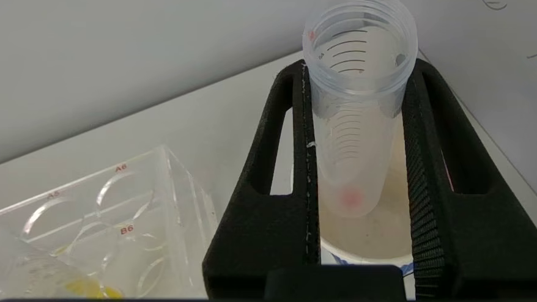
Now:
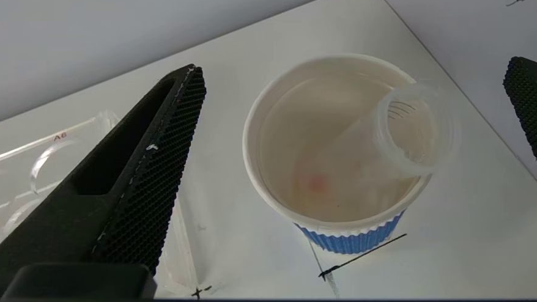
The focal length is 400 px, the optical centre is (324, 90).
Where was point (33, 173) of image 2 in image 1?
[98, 200]
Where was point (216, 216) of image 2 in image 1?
hidden
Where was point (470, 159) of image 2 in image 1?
hidden
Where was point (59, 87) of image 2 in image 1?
[114, 119]
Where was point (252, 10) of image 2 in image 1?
[288, 47]
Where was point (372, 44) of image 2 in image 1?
hidden
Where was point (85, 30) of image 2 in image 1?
[141, 69]
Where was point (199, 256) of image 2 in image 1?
hidden
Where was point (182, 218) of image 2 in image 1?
hidden
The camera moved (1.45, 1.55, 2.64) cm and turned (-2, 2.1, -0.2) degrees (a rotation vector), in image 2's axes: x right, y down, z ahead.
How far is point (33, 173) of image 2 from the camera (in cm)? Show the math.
Same point in image 1: (98, 200)
Lens distortion: small
Corrected for the turn = (98, 200) rotated by (2, -2.1, 0.2) degrees = (80, 187)
Shift in x = 80 - 33 = 47 px
Pixels from centre = 80 - 324 = -244 px
Depth = (focal length · move right - pixels from centre · move ahead) / shift = (400 · 1.45 - (-244) · 2.64) / 47 = (580 - (-644.16)) / 47 = 1224.16 / 47 = 26.0 cm
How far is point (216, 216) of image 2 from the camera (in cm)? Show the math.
Same point in image 1: hidden, so can't triangulate
Estimated depth ≈ 23.8 cm
